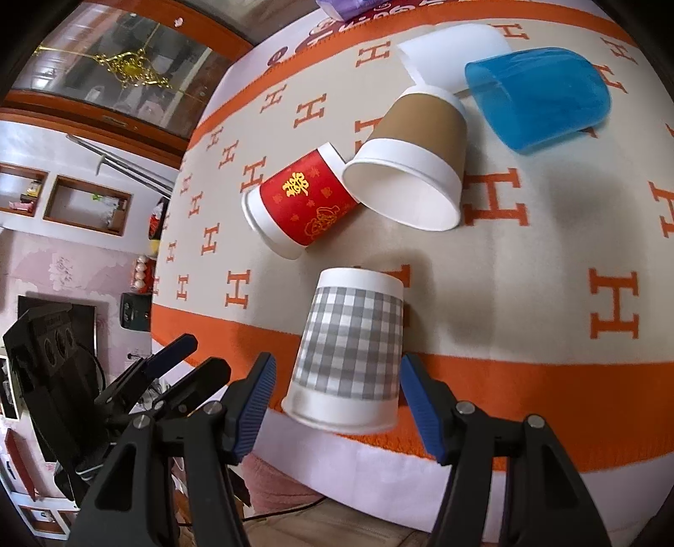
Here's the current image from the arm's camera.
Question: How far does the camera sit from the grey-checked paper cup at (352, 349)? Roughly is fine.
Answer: ~0.13m.

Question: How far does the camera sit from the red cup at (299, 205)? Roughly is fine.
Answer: ~0.17m.

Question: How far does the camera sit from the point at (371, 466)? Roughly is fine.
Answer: ~0.17m.

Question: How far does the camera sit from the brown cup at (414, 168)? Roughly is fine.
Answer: ~0.11m.

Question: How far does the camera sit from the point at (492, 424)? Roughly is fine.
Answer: ~0.06m.

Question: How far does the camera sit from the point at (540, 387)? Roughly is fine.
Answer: ~0.11m.

